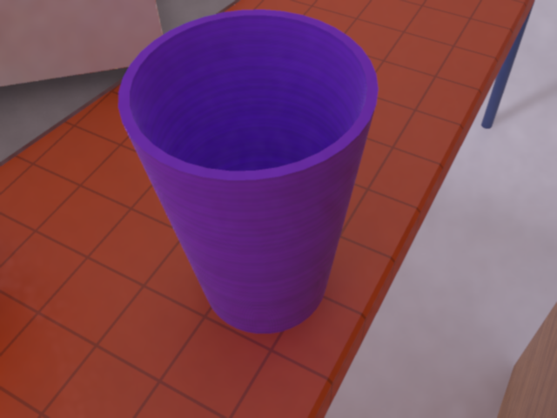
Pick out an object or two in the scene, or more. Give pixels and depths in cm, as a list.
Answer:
- cup [253,121]: 21.6 cm

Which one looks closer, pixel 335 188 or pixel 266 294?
pixel 335 188

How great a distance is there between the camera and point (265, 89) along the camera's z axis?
8.12 inches

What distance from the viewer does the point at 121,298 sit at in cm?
24.2

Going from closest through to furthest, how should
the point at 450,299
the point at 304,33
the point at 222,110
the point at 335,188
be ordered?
the point at 335,188 < the point at 304,33 < the point at 222,110 < the point at 450,299

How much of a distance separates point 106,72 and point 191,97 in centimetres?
15.2

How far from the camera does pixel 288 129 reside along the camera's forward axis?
21.6 cm

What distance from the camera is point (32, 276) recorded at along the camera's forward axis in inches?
9.86

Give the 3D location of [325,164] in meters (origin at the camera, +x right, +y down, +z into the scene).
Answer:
(0.012, -0.011, 0.149)

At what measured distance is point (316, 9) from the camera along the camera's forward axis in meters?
0.366

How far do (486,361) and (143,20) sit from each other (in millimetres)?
1018

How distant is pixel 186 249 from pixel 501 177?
4.374 feet

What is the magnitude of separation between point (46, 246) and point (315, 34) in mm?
153

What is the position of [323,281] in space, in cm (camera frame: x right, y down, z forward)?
(1.6, 2.7, 21.8)

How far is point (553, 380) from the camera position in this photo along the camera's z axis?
0.711m

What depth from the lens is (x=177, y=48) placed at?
0.607 feet

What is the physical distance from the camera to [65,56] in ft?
0.987

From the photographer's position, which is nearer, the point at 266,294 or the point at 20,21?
the point at 266,294
